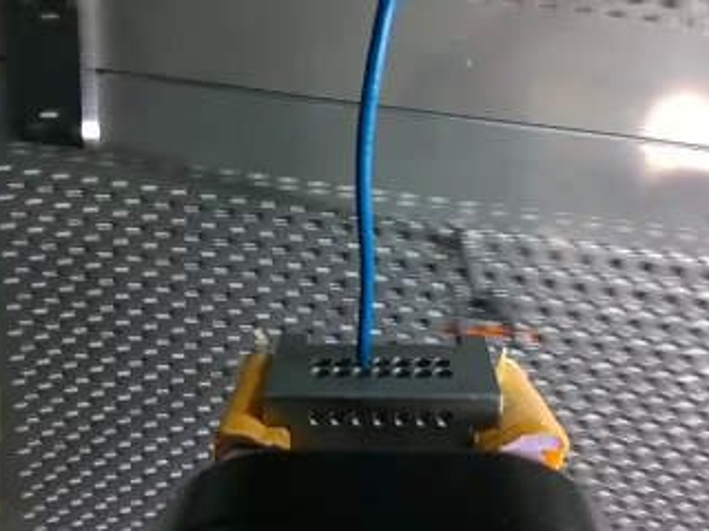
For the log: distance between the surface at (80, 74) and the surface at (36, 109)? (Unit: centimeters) 3.9
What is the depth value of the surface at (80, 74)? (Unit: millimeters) 430
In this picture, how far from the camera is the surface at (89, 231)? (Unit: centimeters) 46.5
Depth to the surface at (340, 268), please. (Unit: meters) 0.455
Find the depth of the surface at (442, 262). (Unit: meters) 0.447
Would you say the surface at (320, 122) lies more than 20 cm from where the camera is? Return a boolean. True
